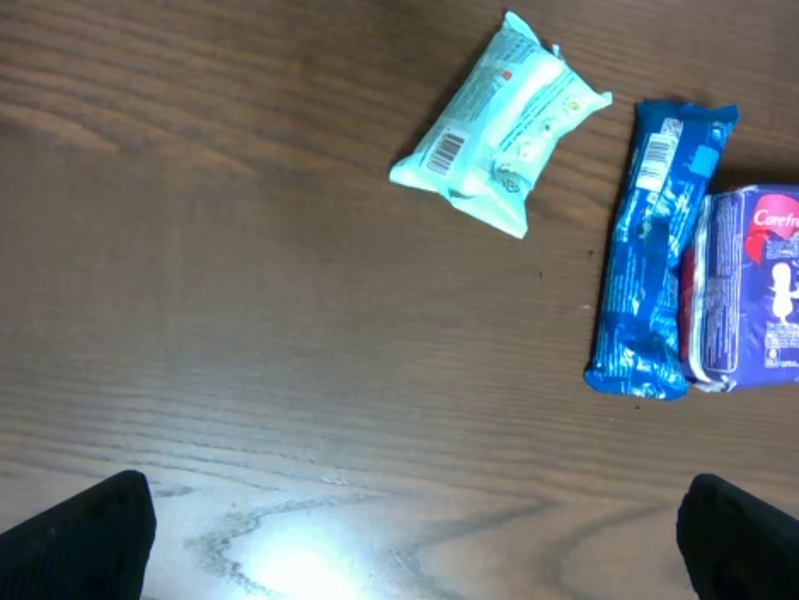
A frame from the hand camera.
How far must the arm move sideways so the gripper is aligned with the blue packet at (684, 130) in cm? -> right: 16.8 cm
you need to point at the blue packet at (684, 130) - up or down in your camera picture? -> up
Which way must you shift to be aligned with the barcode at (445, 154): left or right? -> right
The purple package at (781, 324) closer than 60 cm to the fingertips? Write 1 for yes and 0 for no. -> 1
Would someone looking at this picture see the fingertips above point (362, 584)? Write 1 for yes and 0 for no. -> 1
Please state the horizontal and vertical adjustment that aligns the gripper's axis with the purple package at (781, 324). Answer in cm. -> right: 21.8 cm; down: 8.0 cm
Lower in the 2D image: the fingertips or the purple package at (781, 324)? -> the fingertips
